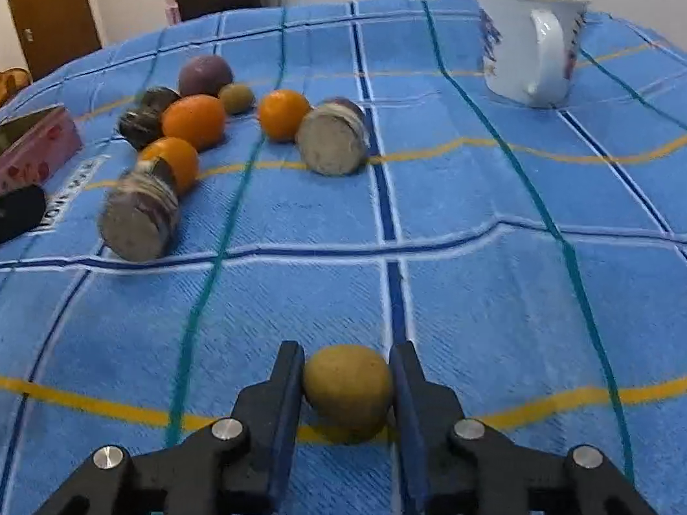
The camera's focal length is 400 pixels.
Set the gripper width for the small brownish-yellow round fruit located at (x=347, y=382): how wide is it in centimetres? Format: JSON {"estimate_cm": 2.8}
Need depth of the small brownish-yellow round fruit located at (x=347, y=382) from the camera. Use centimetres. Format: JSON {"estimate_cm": 10.4}
